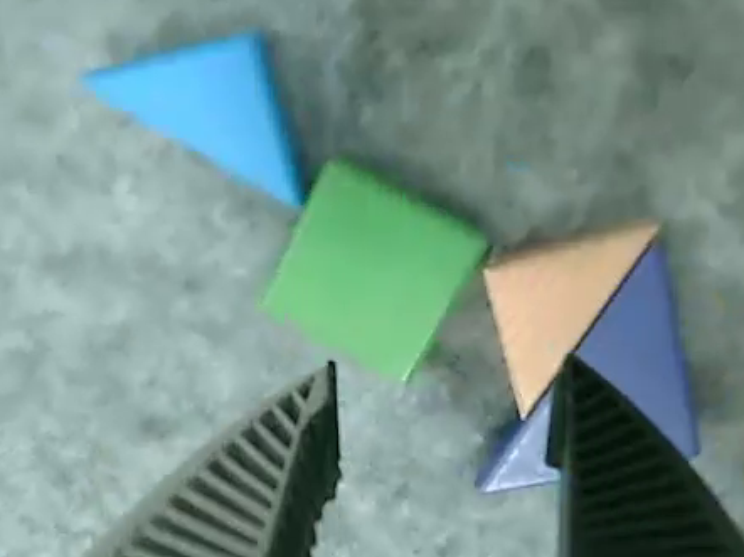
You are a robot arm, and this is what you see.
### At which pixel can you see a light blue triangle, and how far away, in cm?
209,98, 13.7 cm

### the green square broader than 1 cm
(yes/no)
yes

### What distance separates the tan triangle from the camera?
Around 14.6 cm.

